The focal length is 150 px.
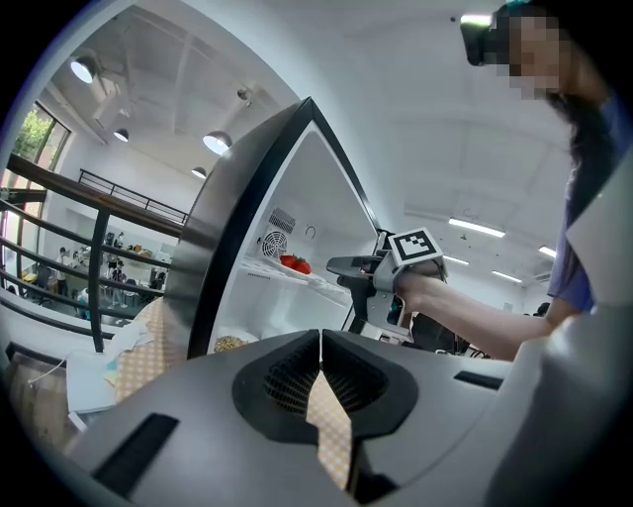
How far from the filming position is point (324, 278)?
1.653 feet

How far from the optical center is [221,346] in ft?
0.822

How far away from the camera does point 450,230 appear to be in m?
3.522

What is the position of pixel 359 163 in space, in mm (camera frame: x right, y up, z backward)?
(506, 1122, -1637)

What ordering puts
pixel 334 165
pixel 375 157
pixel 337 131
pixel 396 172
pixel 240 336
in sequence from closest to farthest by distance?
pixel 334 165, pixel 240 336, pixel 337 131, pixel 375 157, pixel 396 172

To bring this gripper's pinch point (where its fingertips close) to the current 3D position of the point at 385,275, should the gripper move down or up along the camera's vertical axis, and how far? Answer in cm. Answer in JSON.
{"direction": "up", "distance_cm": 2.5}

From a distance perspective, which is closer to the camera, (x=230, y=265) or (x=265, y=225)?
(x=230, y=265)

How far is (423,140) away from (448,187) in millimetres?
1260

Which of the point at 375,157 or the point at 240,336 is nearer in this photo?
the point at 240,336

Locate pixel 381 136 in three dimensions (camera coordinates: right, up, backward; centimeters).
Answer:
(98.1, 185.7, -186.8)

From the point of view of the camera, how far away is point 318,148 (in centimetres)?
18.5

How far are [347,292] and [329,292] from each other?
0.061 m

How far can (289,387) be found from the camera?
6.8cm

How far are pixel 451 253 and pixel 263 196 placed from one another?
6.706 meters

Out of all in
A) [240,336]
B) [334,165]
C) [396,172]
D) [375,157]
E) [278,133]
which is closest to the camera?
[278,133]

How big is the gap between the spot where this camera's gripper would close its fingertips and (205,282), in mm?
117

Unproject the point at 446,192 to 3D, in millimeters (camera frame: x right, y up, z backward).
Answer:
(2869, 1401, -2596)

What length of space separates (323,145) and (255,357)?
0.238 m

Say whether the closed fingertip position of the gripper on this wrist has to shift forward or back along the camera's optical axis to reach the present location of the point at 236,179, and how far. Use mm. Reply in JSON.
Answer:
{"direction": "forward", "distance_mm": 39}

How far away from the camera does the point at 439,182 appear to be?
247.6 cm

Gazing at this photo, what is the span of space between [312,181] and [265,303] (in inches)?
14.81

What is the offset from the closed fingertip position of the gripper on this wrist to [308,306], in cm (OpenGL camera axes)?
(-4.4, -12.7, -39.9)

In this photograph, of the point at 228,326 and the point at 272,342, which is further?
the point at 228,326

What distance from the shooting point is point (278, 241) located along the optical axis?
0.415m

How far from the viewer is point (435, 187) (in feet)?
8.735

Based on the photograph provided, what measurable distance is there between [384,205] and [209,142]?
10.668 feet

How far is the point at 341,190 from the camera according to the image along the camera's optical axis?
274mm
